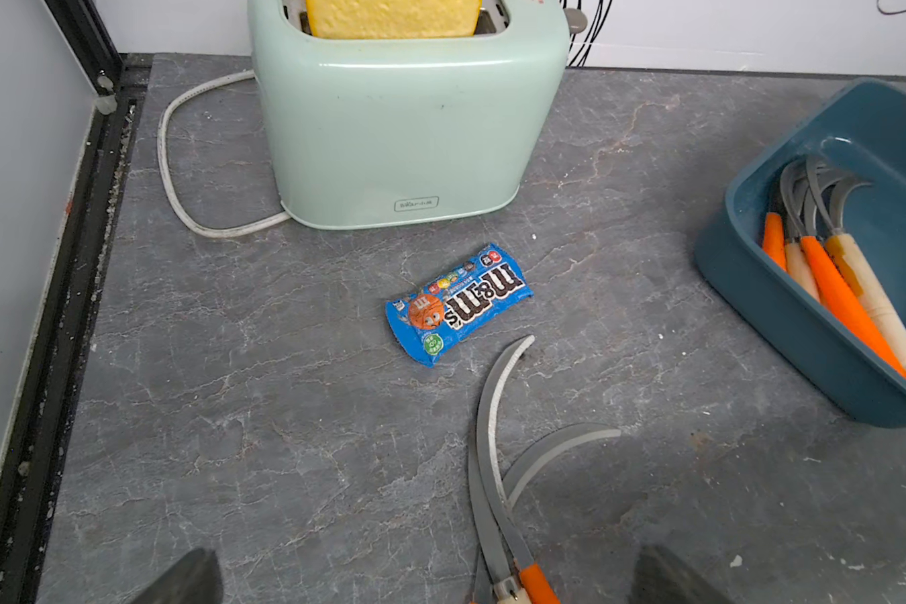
Prompt: Sliding the candy pack straight sideways in the image until it meets the orange-handled sickle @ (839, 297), which direction would it travel: right or left?
A. right B. left
Response: A

Prompt: Held up as a printed transparency and seen from its printed side, which side of the candy pack would the orange-handled sickle be on, right or left?
A. right B. left
Response: A

